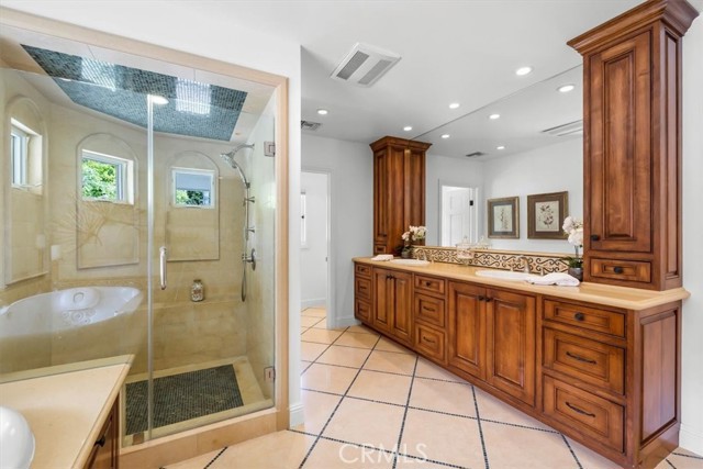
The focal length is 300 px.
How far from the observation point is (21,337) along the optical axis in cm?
193

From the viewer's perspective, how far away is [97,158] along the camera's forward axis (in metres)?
2.40

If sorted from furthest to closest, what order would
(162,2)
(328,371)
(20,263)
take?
(328,371)
(20,263)
(162,2)

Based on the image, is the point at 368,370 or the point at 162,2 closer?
the point at 162,2

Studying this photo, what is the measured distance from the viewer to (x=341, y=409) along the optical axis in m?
2.12

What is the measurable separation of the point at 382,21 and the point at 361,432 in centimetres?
253

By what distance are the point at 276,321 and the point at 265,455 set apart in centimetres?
74

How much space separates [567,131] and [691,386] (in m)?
1.76

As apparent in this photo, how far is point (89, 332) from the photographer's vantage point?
2.36 meters

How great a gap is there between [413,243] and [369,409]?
6.86ft

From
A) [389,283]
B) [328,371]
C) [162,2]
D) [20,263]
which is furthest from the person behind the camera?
[389,283]

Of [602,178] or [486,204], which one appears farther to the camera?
[486,204]

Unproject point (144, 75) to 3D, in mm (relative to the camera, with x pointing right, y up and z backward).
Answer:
(-1336, 1028, -1916)

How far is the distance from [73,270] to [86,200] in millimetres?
562

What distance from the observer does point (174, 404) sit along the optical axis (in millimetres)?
2143

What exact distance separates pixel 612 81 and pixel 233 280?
10.9 ft

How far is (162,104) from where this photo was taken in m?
2.18

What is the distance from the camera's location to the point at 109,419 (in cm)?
104

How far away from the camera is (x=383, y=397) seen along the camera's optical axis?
2.27 m

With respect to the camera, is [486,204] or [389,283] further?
[389,283]

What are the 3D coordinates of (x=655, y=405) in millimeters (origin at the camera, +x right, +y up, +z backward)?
(1614, -911, -1578)

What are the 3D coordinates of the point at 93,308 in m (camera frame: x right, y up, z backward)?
(-2.08, -0.59, -2.39)

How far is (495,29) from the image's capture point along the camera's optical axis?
1835mm
